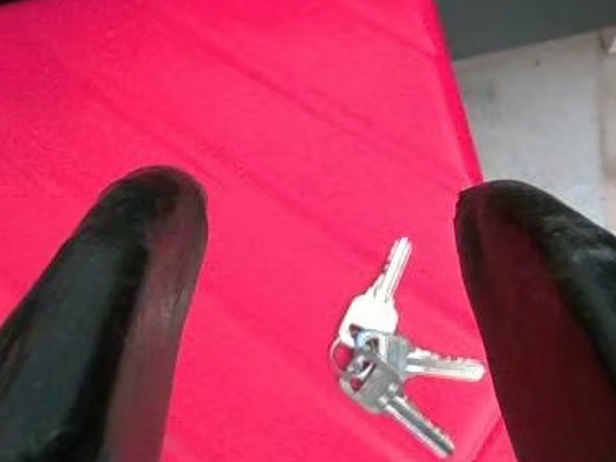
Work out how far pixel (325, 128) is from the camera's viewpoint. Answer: 30.8 cm
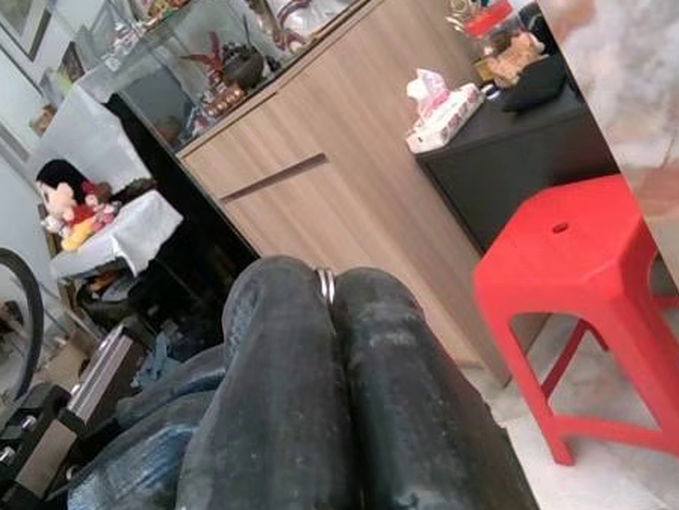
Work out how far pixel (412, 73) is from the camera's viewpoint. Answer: 110.0 cm
